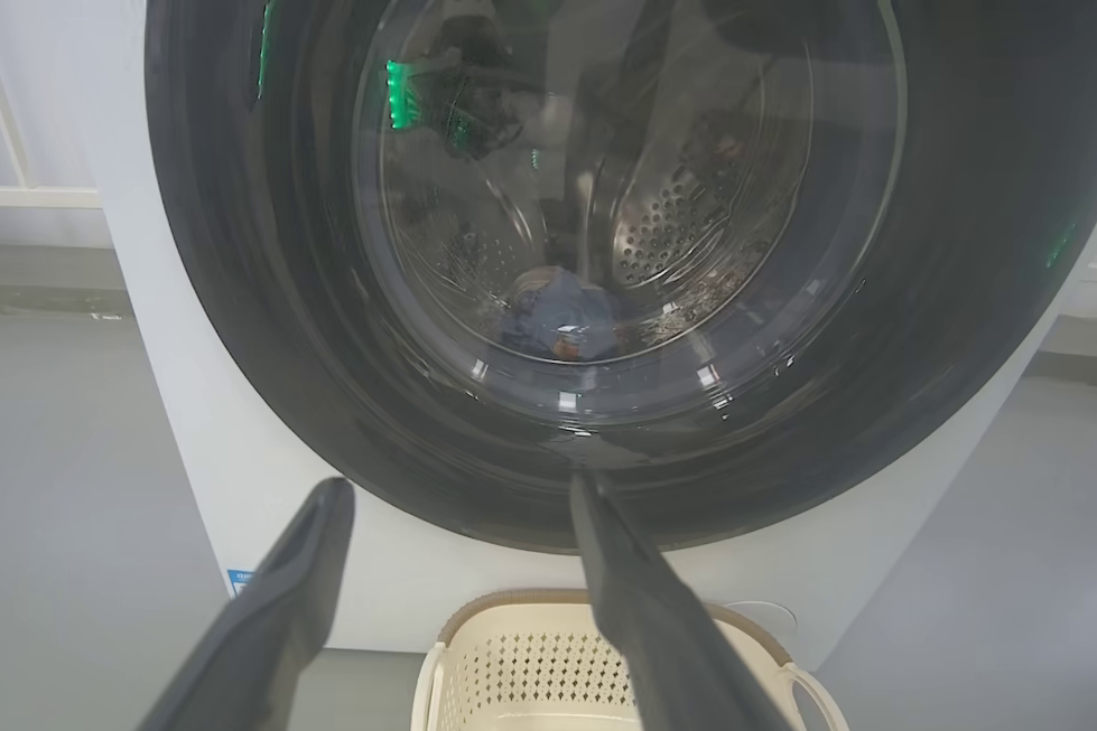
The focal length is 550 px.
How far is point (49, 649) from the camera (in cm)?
51.6
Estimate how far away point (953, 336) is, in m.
0.290
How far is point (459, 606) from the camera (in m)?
0.476
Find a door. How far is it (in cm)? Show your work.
Location: (232, 337)
Edges: (189, 277), (1063, 277)
Span in the image = 1063 - 189 = 874 px
Real span ~ 45.6 cm
Depth = focal length * real span / span in the image = 550 * 45.6 / 874 = 28.7 cm
